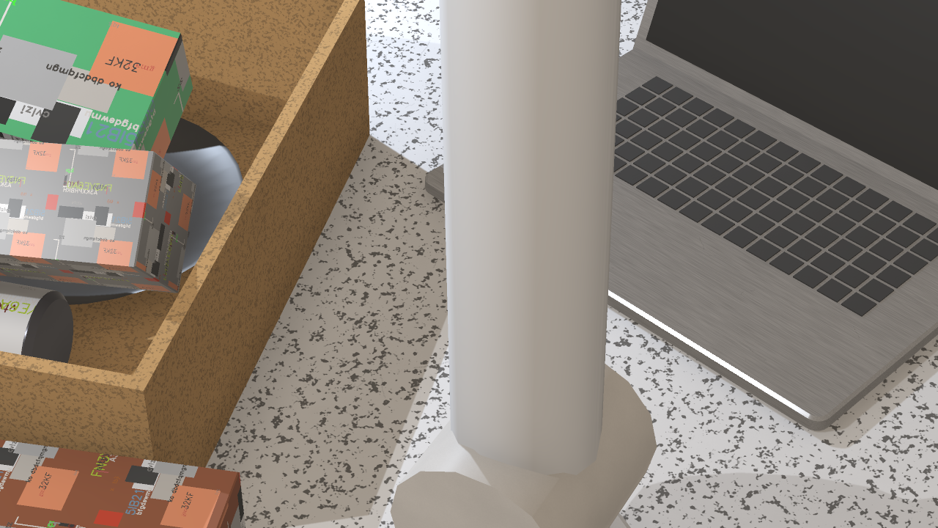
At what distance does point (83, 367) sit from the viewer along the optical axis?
3.241 ft

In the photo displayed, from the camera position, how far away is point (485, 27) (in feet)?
2.462

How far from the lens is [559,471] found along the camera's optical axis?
2.984 feet

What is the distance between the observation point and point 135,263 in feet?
3.389

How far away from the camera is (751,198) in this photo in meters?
1.272

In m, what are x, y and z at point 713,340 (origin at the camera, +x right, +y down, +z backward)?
(0.151, 0.047, -1.165)

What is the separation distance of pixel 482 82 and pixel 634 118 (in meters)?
0.586

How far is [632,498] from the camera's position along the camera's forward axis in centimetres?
108.0

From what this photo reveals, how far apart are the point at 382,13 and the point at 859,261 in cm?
45.0

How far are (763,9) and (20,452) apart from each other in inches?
24.52

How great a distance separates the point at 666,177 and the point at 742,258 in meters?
0.095

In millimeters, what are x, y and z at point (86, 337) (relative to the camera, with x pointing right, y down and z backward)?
(-240, 46, -1179)

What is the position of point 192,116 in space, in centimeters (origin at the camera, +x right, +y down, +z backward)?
(-20.0, -10.6, -135.9)

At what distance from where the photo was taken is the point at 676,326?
3.854ft

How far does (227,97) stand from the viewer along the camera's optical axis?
134.7cm

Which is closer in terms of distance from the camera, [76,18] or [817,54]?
[76,18]

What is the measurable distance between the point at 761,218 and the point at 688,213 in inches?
1.90

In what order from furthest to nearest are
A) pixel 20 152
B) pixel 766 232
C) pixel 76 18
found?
pixel 766 232
pixel 76 18
pixel 20 152

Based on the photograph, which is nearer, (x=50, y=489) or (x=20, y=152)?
(x=50, y=489)

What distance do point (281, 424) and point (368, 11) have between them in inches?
17.95

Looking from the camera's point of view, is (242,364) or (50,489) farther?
(242,364)

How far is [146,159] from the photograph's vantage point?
1.045 meters

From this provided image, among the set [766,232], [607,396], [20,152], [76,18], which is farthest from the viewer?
[766,232]
